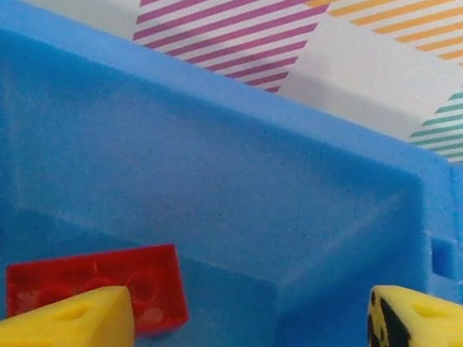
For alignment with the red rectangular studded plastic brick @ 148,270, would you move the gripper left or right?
left
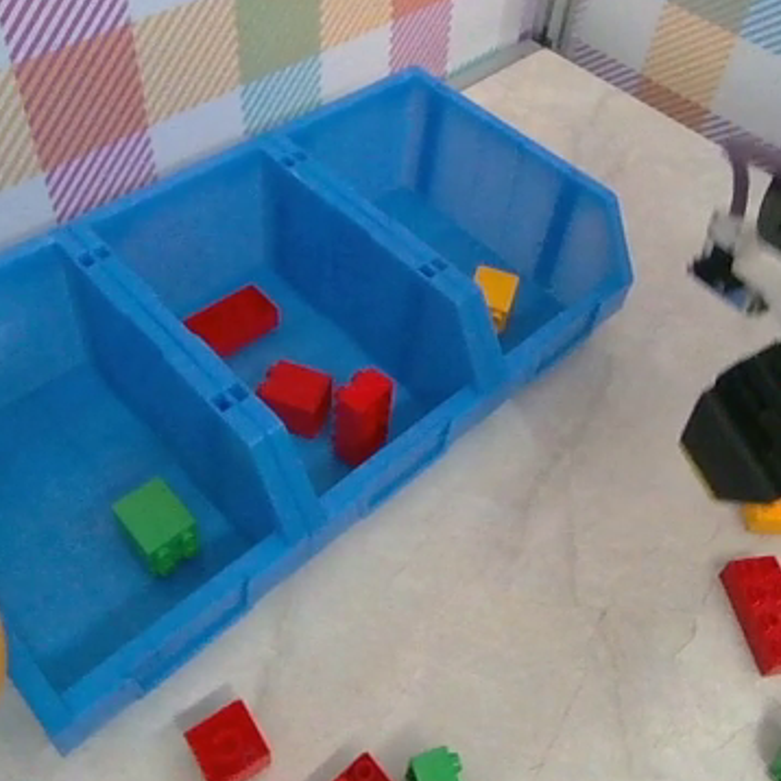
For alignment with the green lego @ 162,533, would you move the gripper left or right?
left
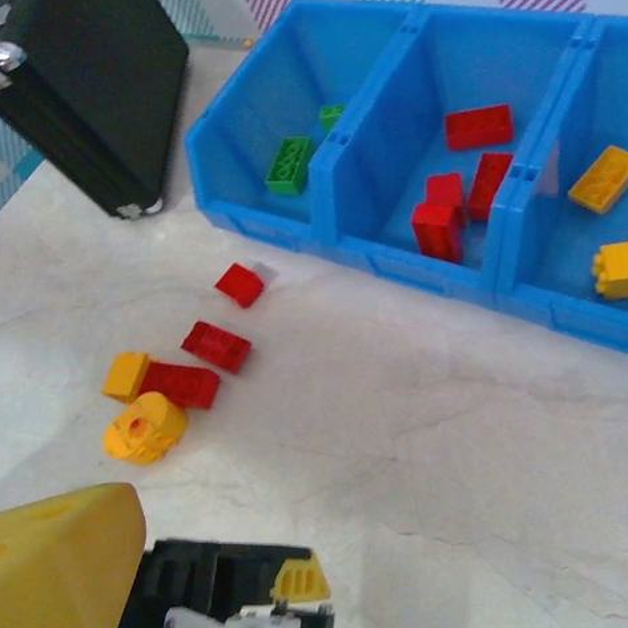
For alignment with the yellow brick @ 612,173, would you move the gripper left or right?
right
